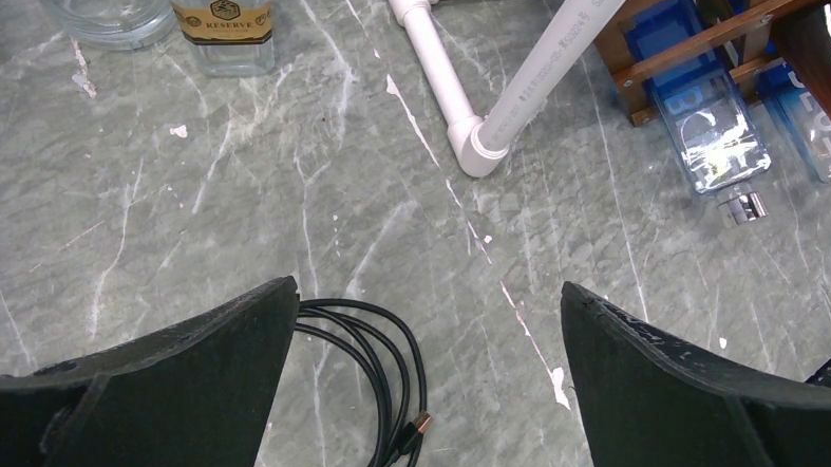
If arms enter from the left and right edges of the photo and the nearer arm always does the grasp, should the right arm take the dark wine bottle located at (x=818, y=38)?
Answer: yes
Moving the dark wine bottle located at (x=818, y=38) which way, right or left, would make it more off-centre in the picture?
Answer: right
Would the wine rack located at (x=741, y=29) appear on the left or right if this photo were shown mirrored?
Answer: left
